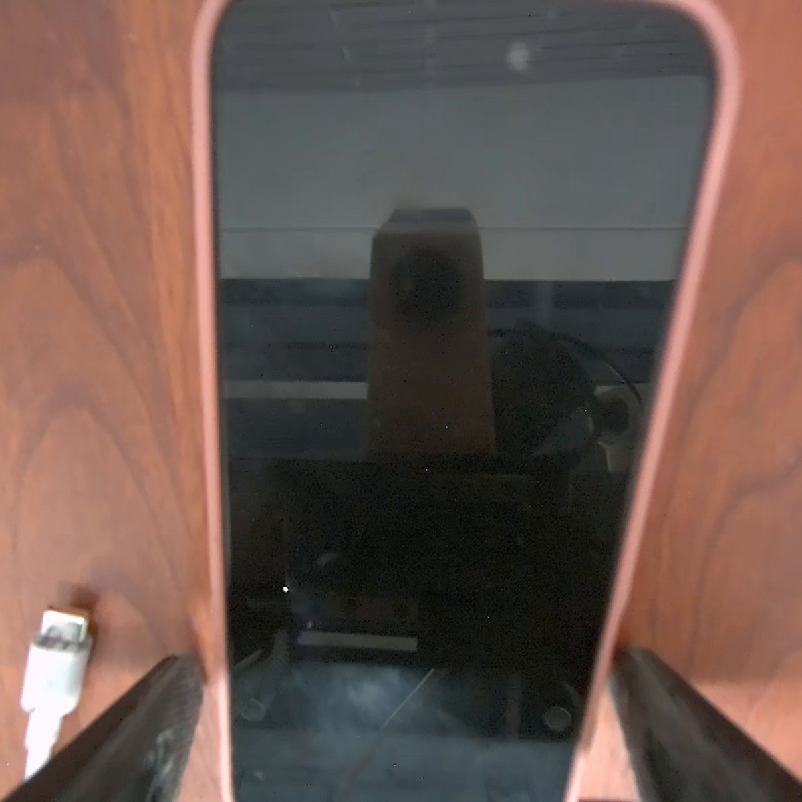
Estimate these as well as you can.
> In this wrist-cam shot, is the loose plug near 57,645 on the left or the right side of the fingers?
left
